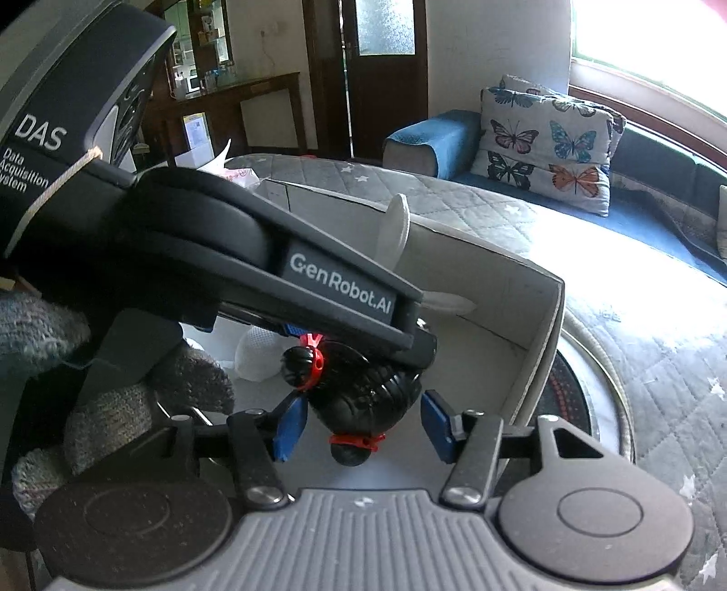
From the camera's viewpoint, is the spot at (391, 370) closer in than the spot at (253, 449)?
Answer: no
Could you estimate how far the spot at (94, 304) is from the camera? Say it as you would aloud.
Answer: three inches
Compute the depth of the spot at (449, 32) in camera coordinates. Say it as you would aloud.
Answer: fifty inches
Is the spot at (503, 48) more than 40 inches from where the picture was taken?
Answer: yes
Depth-wise, how much farther is the spot at (336, 166) than the spot at (593, 427)? Say it as you would aloud.
Answer: thirteen inches
what is distance between the spot at (94, 304) and the spot at (503, 48)
Say it as you would aloud.
Answer: seventy-six inches
